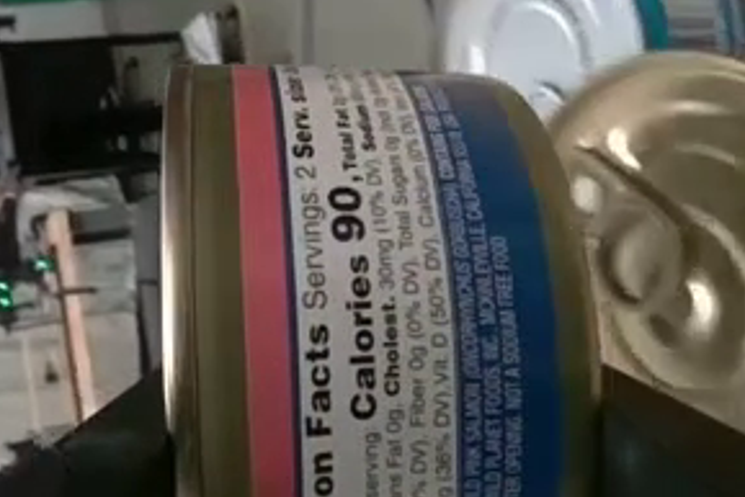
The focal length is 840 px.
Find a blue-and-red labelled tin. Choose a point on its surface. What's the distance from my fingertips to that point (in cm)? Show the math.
Where the fingertips would meet: pixel (366, 394), depth: about 11.0 cm
Blue-and-red labelled tin: pixel (380, 330), depth: about 7.9 cm
Forward = object depth - fingertip depth = 7.9 - 11.0 = -3.1 cm
Right of the fingertips: about -0.2 cm
Down from the fingertips: about -1.1 cm
Total distance = sqrt(forward^2 + right^2 + down^2) = sqrt((-3.1)^2 + (-0.2)^2 + (-1.1)^2) = 3.3 cm
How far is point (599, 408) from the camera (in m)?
0.085
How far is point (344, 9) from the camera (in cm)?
267.0
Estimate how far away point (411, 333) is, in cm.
8.0
